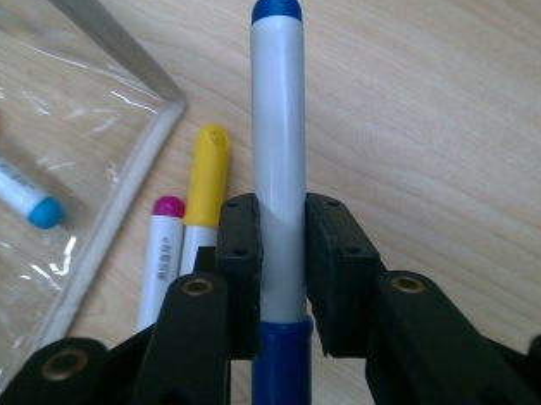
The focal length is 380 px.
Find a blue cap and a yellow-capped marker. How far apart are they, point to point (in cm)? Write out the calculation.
Blue cap: at (45, 214), depth ≈ 16.3 cm
Yellow-capped marker: at (211, 155), depth ≈ 16.5 cm
Gap in the image plane ≈ 7.7 cm
Depth gap = 16.5 - 16.3 = 0.2 cm
Distance = √(gap in the image plane² + depth gap²) = √(7.7² + 0.2²) = 7.7 cm
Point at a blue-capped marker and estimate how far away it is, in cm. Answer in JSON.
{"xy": [281, 366], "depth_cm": 9.4}
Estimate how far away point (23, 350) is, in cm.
17.3
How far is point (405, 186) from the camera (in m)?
0.171
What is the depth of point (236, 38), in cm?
18.9
